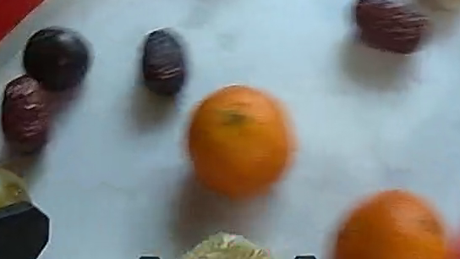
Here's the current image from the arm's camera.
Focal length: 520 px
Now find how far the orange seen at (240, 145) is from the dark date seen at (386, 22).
Approximately 0.081 metres
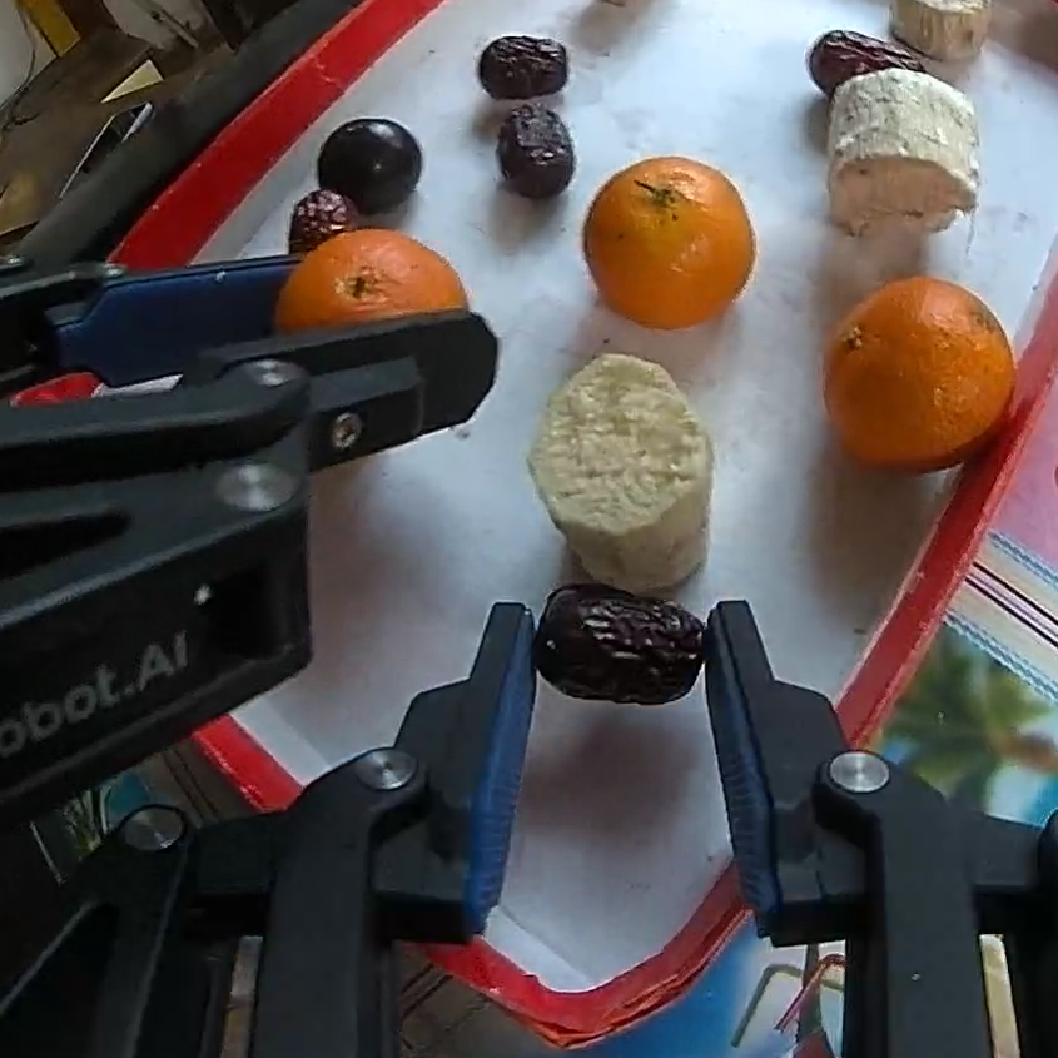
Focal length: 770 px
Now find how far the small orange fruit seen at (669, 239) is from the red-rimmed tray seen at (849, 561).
Approximately 0.070 metres
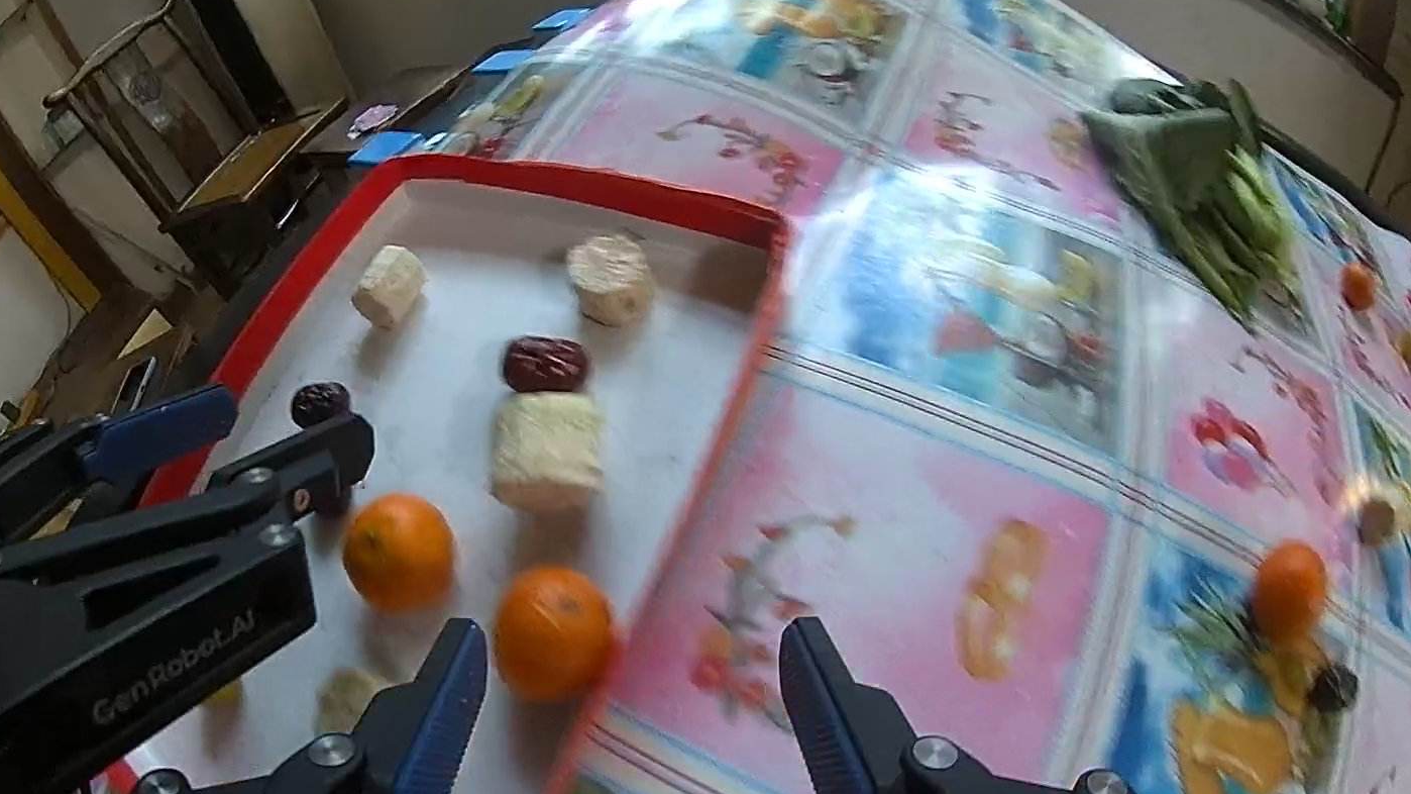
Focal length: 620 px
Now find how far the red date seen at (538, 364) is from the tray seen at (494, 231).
Approximately 0.097 metres
